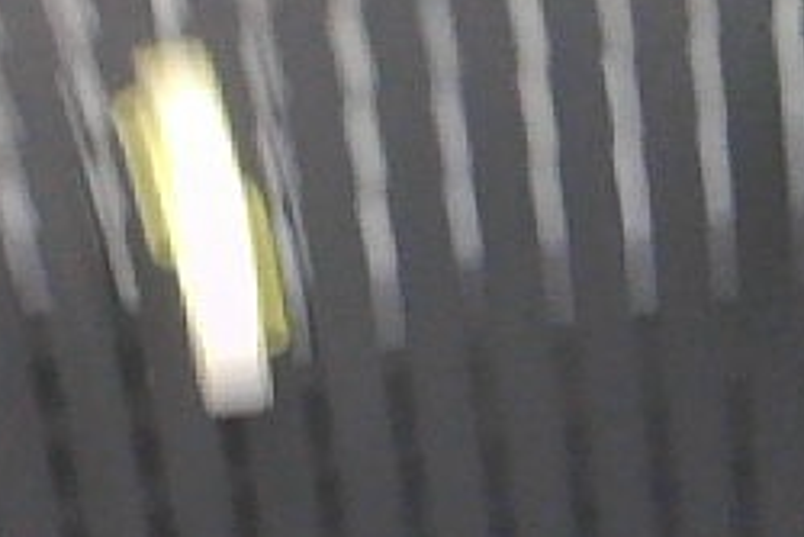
What gripper opening do I need for the yellow-rimmed disc at (207,229) (millimeters)?
=> approximately 22 millimetres
What is the longest dimension of the yellow-rimmed disc at (207,229) (millimeters)?
=> approximately 68 millimetres
How far away from the viewer does the yellow-rimmed disc at (207,229) sit (millimeters)?
=> approximately 277 millimetres
